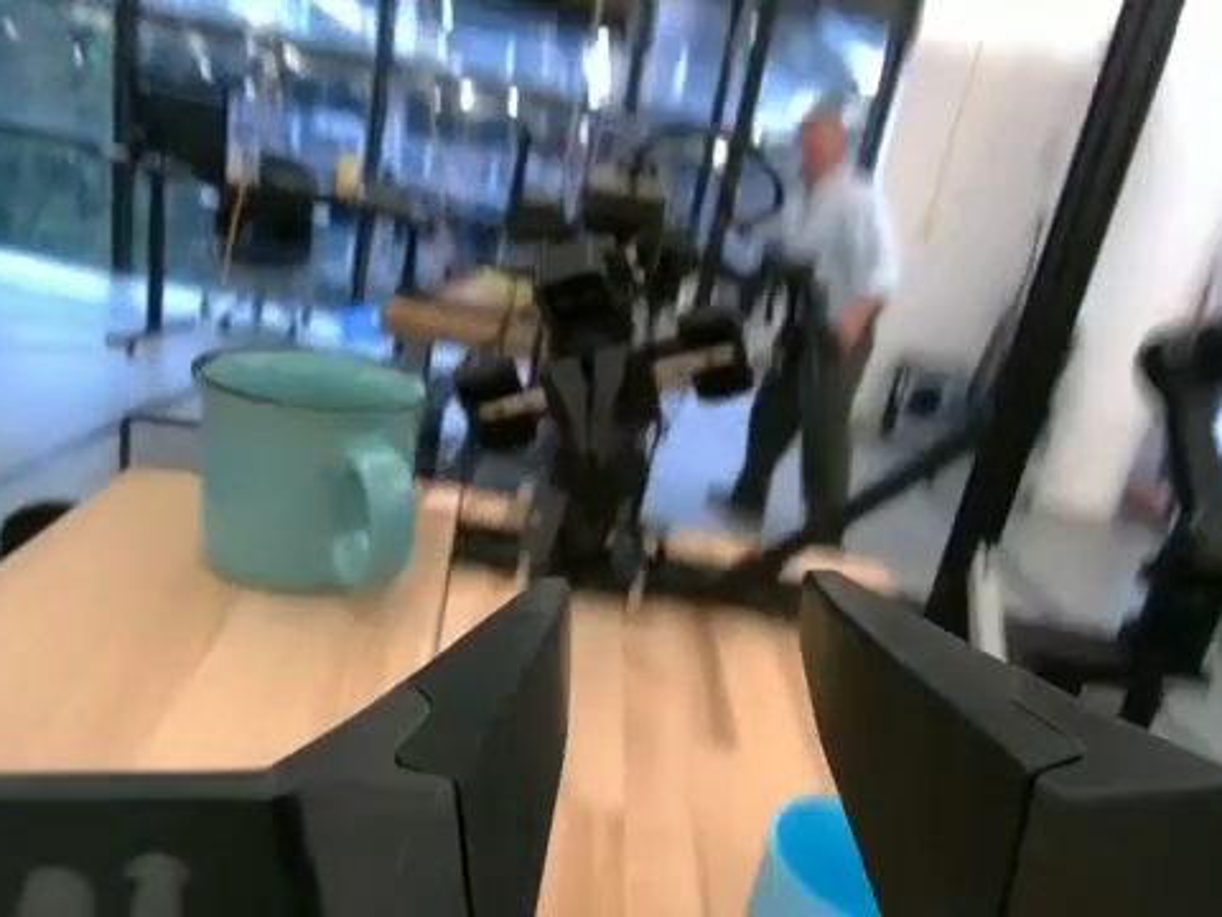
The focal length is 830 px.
Query: What does the teal mug at pixel (311, 411) measure across? Report lengths in centimeters. Reply in plain English.
Result: It's about 9.6 cm across.
Query: How far off is the teal mug at pixel (311, 411) from whoever took this picture? Report lengths in centimeters. Reply in plain English.
Result: Its depth is about 36.6 cm.
Query: Along the viewing direction, how far away is the blue mug at pixel (810, 877)? Report lengths in centimeters. Reply in plain English.
Result: Around 40.2 cm.
